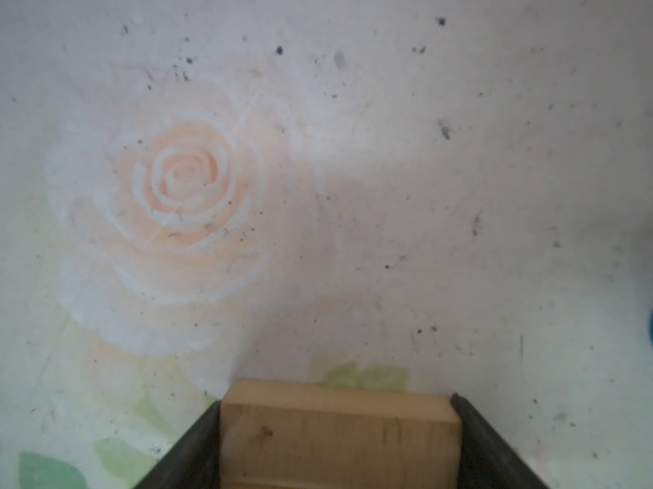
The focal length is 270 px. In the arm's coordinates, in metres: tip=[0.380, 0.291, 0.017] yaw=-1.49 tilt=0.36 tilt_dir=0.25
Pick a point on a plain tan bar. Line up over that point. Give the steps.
Plain tan bar: at (338, 436)
Where the gripper would land: (335, 416)
Error right in the picture ≈ 0.002 m
Error up in the picture ≈ 0.001 m
Picture right, in the arm's axes = (cos(yaw), sin(yaw)) = (cos(-1.49), sin(-1.49)) = (0.081, -0.997)
Picture up, in the arm's axes = (-sin(yaw), cos(yaw)) = (0.997, 0.081)
Move = error right × picture right + error up × picture up = 0.002 × (0.081, -0.997) + 0.001 × (0.997, 0.081) = (0.001, -0.002) m
New position = tip + move = (0.380, 0.291) + (0.001, -0.002) = (0.381, 0.289) m
Length of the move = √(0.001² + (-0.002)²) = 0.002 m
Lined up before the move (within 0.02 m)? 0.002 < 0.02, so yes
